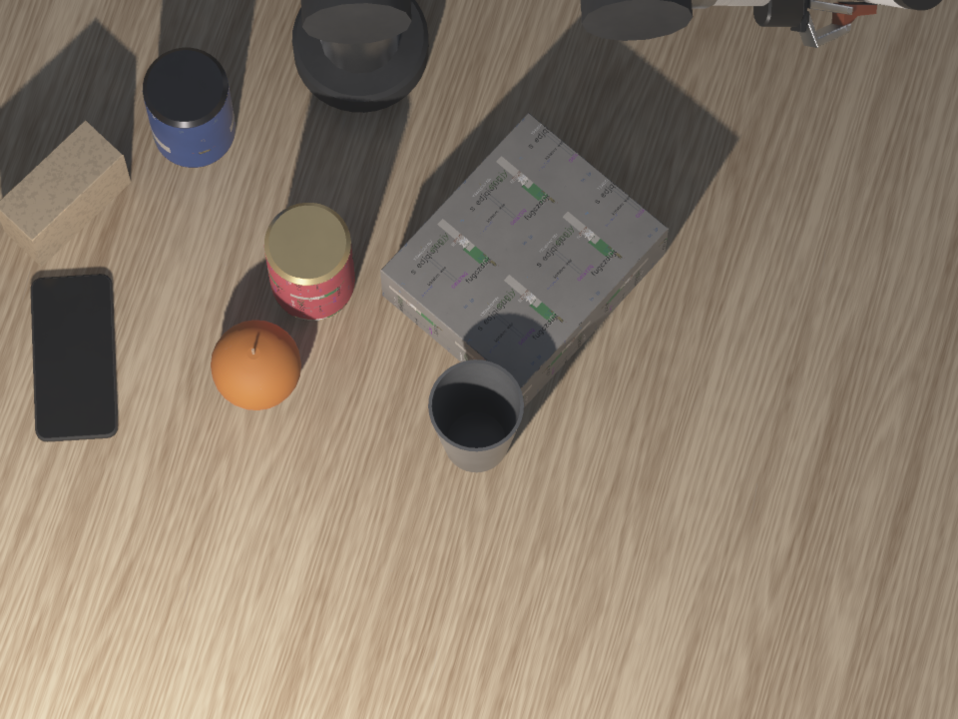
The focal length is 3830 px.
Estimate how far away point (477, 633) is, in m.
3.27
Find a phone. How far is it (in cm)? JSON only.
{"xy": [74, 358], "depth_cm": 333.3}
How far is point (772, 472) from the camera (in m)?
3.31
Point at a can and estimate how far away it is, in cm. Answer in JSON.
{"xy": [189, 107], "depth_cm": 329.1}
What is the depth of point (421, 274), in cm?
328.6
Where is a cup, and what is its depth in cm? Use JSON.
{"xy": [476, 413], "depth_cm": 332.2}
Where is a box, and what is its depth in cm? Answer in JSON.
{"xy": [524, 258], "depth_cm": 329.0}
